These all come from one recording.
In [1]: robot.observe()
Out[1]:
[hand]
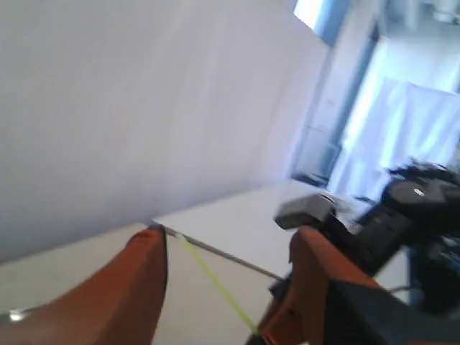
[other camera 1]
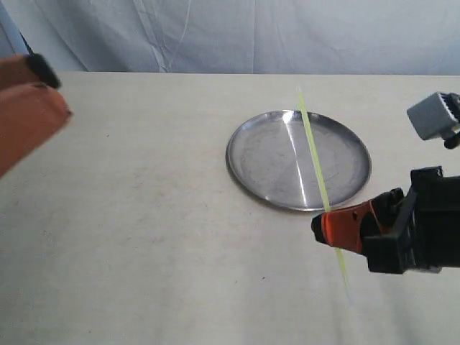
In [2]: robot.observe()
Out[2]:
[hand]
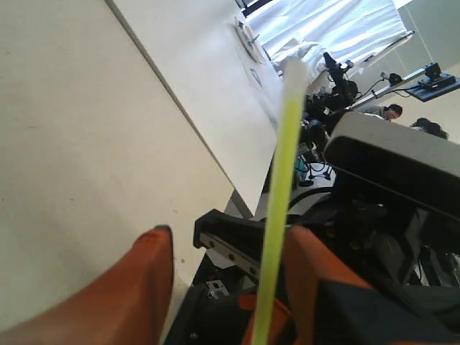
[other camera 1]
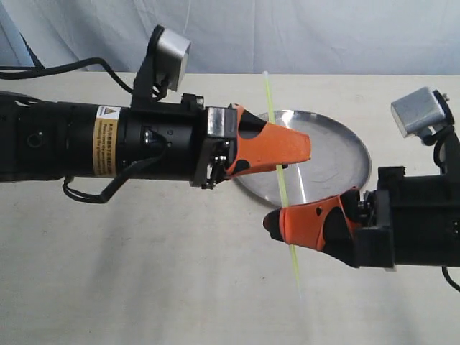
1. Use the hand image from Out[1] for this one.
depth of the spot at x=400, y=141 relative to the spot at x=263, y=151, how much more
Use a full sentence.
Measured from the camera, the spot at x=400, y=141 sits behind the spot at x=263, y=151 by 52.0 inches.
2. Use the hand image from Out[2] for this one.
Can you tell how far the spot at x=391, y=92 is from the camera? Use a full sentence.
Seen from the camera, the spot at x=391, y=92 lies at a depth of 58.4 inches.
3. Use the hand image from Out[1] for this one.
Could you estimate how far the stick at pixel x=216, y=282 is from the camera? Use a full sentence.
The distance between the lens and the stick at pixel x=216, y=282 is 31.3 inches.
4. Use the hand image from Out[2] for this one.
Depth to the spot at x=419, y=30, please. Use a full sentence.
Relative to the camera, the spot at x=419, y=30 sits at a depth of 171.9 inches.
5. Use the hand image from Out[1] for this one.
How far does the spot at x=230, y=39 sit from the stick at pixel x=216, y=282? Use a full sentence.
distance from the stick at pixel x=216, y=282 to the spot at x=230, y=39 is roughly 31.1 inches
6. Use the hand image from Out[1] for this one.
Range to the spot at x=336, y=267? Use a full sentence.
From the lens, the spot at x=336, y=267 is about 3.5 inches away.
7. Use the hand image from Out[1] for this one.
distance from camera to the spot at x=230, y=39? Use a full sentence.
Looking through the camera, the spot at x=230, y=39 is about 47.2 inches away.
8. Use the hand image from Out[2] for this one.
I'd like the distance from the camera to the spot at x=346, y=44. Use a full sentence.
The camera depth at the spot at x=346, y=44 is 117.0 inches.
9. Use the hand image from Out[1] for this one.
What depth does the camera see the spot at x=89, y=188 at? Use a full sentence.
The spot at x=89, y=188 has a depth from the camera of 34.6 inches.
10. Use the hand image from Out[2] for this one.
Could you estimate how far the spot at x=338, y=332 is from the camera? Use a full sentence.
Measured from the camera, the spot at x=338, y=332 is 2.8 inches away.
